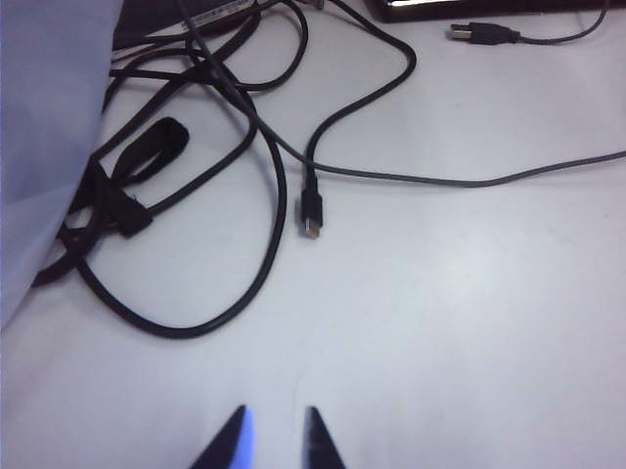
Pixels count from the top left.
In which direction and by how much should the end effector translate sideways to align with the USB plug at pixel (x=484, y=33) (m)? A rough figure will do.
Roughly 0.11 metres to the right for the USB plug at pixel (x=484, y=33).
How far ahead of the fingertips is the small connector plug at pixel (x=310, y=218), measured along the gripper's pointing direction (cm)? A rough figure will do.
11 centimetres in the pointing direction.
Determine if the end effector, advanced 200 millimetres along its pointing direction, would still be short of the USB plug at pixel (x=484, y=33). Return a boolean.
True
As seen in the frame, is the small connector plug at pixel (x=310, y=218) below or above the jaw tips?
In the frame, the small connector plug at pixel (x=310, y=218) is above the jaw tips.
